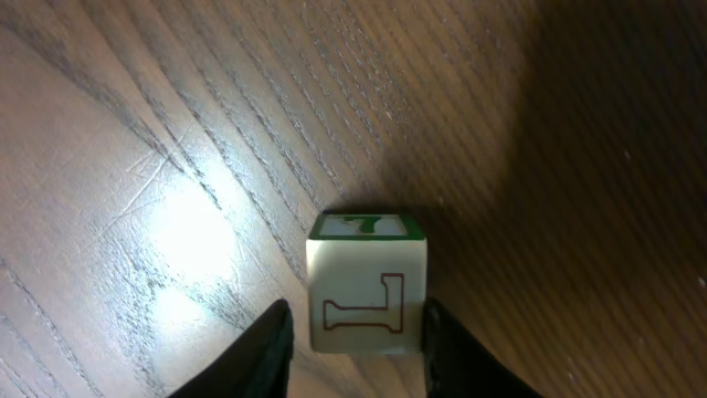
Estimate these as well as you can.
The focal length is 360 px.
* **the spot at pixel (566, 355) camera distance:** 4.8 in
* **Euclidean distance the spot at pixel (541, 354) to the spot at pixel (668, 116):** 3.4 in
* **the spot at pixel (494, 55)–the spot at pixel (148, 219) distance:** 4.7 in
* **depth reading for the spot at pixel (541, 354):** 4.8 in
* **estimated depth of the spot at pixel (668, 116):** 4.2 in
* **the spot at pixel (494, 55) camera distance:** 4.1 in
